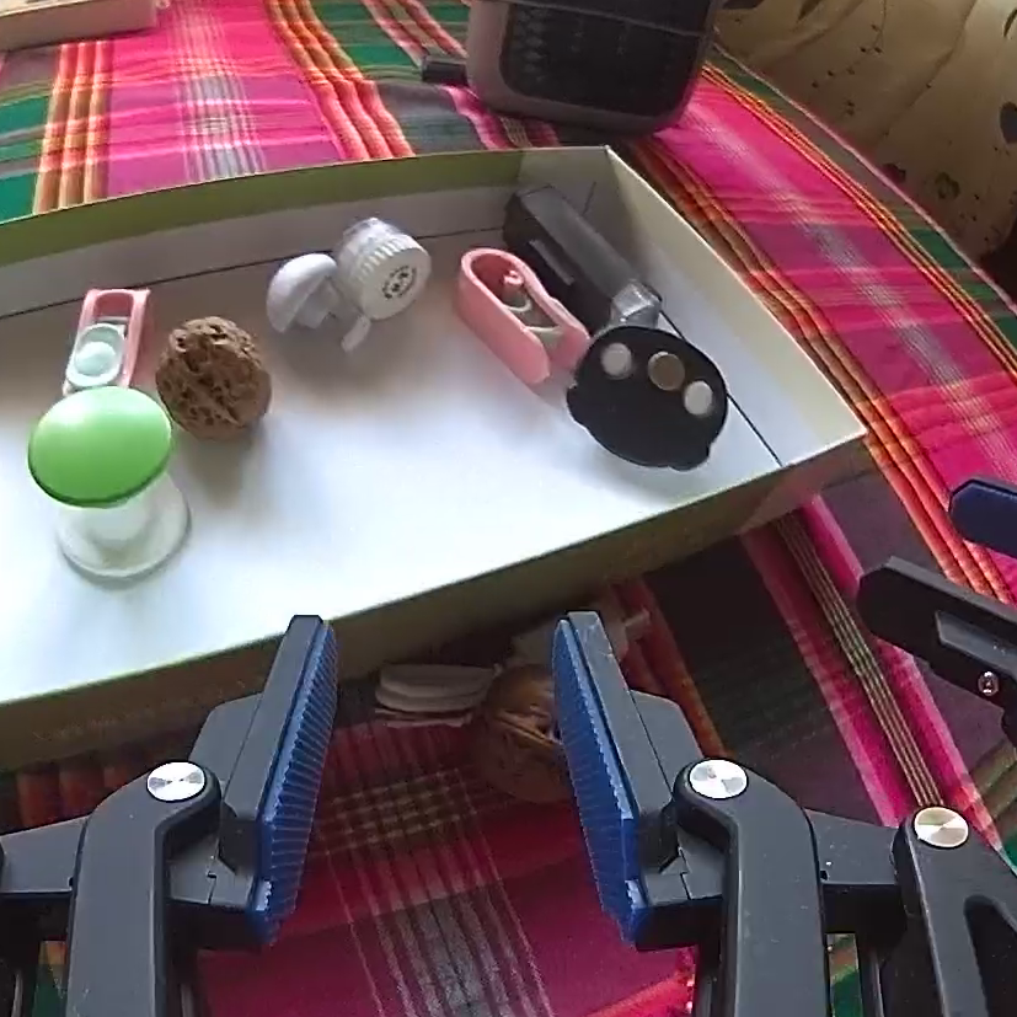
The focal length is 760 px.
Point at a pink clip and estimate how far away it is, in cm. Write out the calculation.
Location: (506, 309)
Edges: (484, 342), (543, 289)
Size in pixels = sqrt((543 - 484)^2 + (342 - 289)^2) = 79 px
Real size: about 2.5 cm
Distance = focal length * real size / size in pixels = 760 * 2.5 / 79 = 24.1 cm
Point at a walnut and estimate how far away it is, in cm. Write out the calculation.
Location: (212, 380)
Edges: (183, 323), (238, 433)
Size in pixels = sqrt((238 - 183)^2 + (433 - 323)^2) = 123 px
Real size: about 3.1 cm
Distance = focal length * real size / size in pixels = 760 * 3.1 / 123 = 19.2 cm
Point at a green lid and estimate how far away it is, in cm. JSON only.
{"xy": [96, 447], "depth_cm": 15.0}
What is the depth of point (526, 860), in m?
0.143
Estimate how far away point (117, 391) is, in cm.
16.1
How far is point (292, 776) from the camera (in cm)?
8.4
